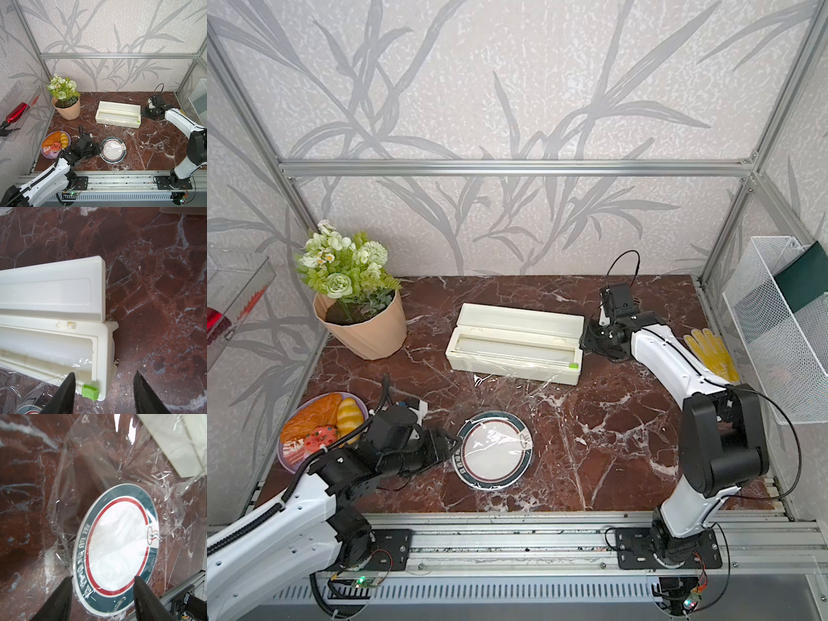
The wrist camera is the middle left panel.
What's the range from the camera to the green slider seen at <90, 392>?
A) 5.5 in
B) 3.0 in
A
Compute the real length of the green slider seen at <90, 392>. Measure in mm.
22 mm
